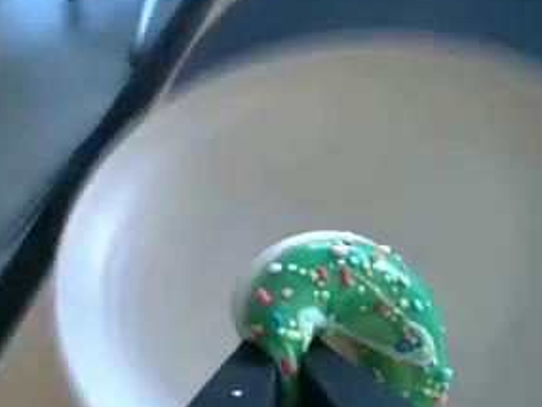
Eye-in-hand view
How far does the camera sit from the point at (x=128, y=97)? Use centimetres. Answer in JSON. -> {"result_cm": 30.3}
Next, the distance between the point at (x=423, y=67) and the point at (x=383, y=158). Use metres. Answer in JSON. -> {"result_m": 0.039}
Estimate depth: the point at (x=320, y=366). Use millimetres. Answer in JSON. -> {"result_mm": 90}
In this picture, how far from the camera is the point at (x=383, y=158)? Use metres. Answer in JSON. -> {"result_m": 0.245}
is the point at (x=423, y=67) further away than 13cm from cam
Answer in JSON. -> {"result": true}
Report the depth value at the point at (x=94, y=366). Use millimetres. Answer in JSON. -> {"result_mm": 179}
